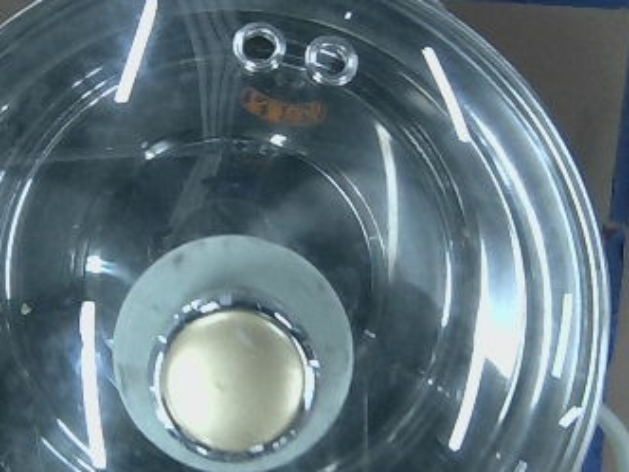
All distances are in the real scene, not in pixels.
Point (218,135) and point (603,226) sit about 0.195 m from each other.
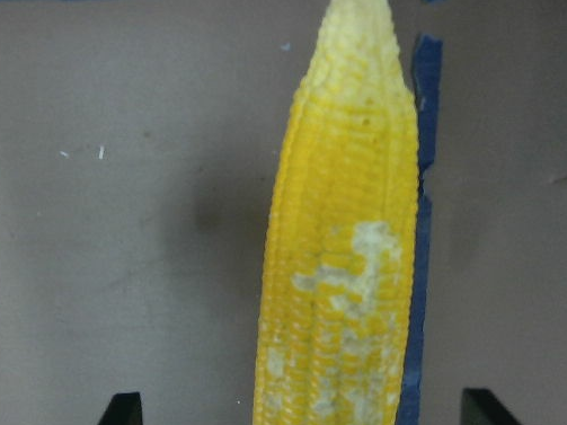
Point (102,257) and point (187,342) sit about 0.048 m from each other.
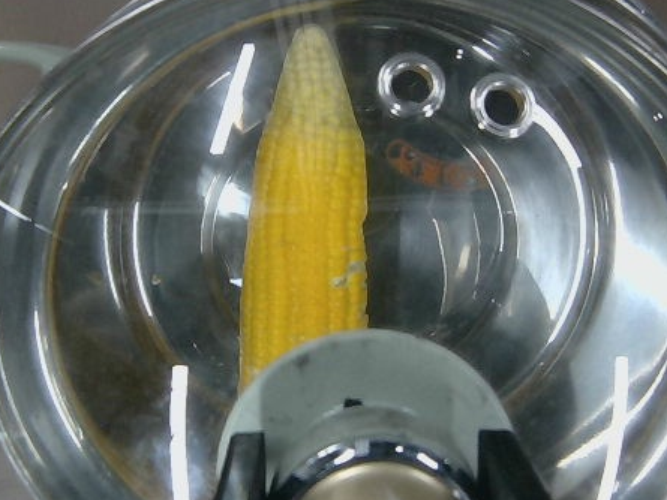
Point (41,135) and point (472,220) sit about 0.164 m from each other.
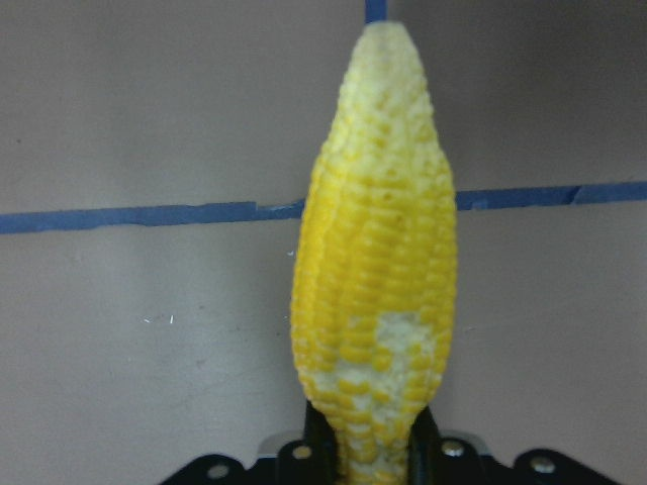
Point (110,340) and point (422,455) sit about 0.226 m from each other.
